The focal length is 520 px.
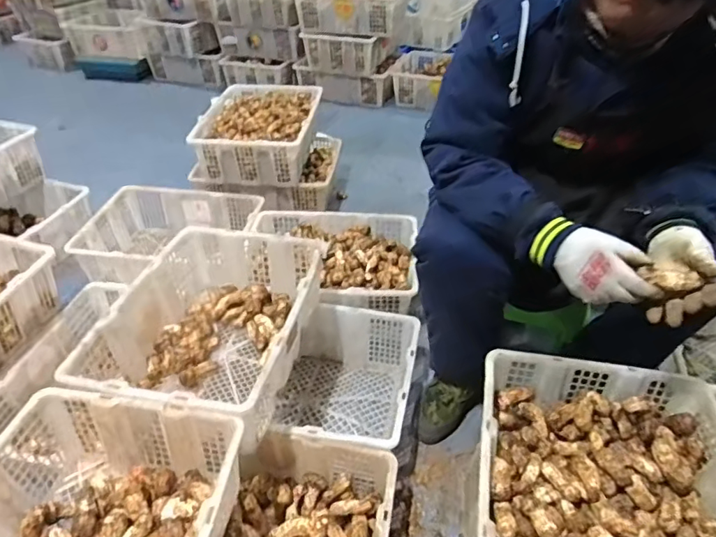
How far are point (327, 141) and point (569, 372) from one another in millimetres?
1382

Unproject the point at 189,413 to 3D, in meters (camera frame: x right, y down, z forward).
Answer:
(-0.265, 0.229, 0.819)

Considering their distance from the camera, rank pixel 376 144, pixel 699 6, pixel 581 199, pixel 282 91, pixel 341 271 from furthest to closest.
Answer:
pixel 376 144 > pixel 282 91 > pixel 341 271 > pixel 581 199 > pixel 699 6

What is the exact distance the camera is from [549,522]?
72.3 cm

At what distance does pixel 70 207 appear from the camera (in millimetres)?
1685

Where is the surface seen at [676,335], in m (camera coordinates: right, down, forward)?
(0.553, 0.117, 0.905)

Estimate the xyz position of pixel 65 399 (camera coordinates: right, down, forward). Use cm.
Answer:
(-48.6, 21.7, 86.5)

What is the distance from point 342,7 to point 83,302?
5.471 feet

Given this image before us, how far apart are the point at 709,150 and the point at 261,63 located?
7.514 feet

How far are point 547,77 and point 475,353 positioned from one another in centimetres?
54.3

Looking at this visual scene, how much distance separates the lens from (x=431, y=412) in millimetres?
1142

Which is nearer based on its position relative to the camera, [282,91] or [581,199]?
[581,199]

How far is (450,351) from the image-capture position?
42.76 inches

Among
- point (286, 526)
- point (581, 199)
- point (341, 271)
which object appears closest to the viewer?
point (286, 526)

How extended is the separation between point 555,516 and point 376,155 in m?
1.776

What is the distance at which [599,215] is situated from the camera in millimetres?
961

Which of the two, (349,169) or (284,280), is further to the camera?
(349,169)

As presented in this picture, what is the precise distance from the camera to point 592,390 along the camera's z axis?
0.891m

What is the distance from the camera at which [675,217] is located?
823 millimetres

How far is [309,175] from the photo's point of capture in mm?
1840

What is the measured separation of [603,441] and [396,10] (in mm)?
2051

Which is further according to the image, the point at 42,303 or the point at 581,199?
the point at 42,303

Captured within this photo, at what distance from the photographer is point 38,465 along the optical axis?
862 mm
